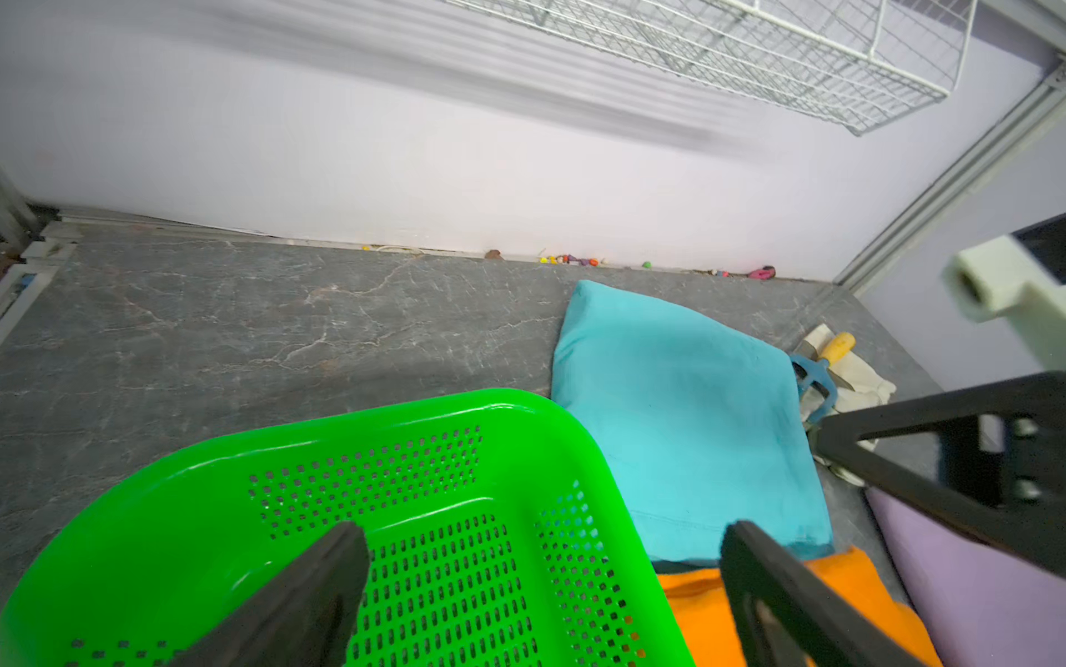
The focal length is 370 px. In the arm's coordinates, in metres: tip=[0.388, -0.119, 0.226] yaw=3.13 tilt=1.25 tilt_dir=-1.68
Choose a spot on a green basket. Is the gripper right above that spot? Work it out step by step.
Green basket: at (512, 575)
Going straight down, the gripper lands at: (451, 648)
Offset right in the picture ~ 0.039 m
Offset up in the picture ~ 0.039 m
Picture right, in the arm's axes = (cos(yaw), sin(yaw)) = (cos(3.13), sin(3.13)) = (-1.000, 0.012)
Picture up, in the arm's axes = (-sin(yaw), cos(yaw)) = (-0.012, -1.000)
Move = offset right * picture right + offset up * picture up = 0.039 * (-1.000, 0.012) + 0.039 * (-0.012, -1.000) = (-0.039, -0.039) m
New position = tip + move = (0.388, -0.119) + (-0.039, -0.039) = (0.349, -0.158) m
Length of the move = sqrt((-0.039)**2 + (-0.039)**2) = 0.055 m
Lined up (within 0.02 m)? 0.055 >= 0.02, so no
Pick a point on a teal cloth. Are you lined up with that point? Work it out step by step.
Teal cloth: at (679, 392)
Going straight down, the gripper lands at: (451, 648)
Offset right in the picture ~ 0.198 m
Offset up in the picture ~ 0.192 m
Picture right, in the arm's axes = (cos(yaw), sin(yaw)) = (cos(3.13), sin(3.13)) = (-1.000, 0.012)
Picture up, in the arm's axes = (-sin(yaw), cos(yaw)) = (-0.012, -1.000)
Move = offset right * picture right + offset up * picture up = 0.198 * (-1.000, 0.012) + 0.192 * (-0.012, -1.000) = (-0.200, -0.190) m
New position = tip + move = (0.388, -0.119) + (-0.200, -0.190) = (0.188, -0.309) m
Length of the move = sqrt((-0.200)**2 + (-0.190)**2) = 0.276 m
Lined up (within 0.02 m)? 0.276 >= 0.02, so no
